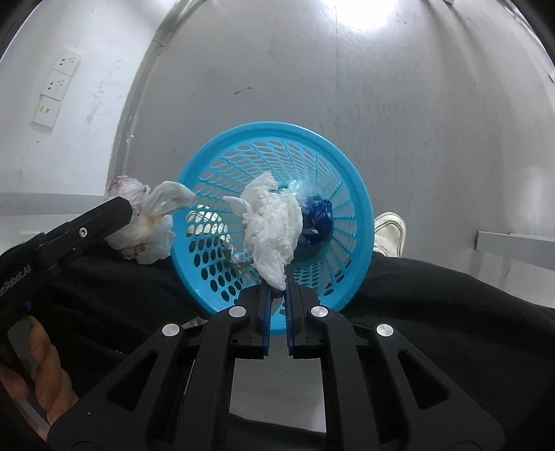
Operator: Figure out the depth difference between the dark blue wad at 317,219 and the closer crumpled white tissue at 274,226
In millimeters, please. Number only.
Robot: 273
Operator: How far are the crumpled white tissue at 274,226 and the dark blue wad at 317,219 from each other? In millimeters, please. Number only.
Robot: 284
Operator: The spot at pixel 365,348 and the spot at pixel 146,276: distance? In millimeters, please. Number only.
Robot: 273
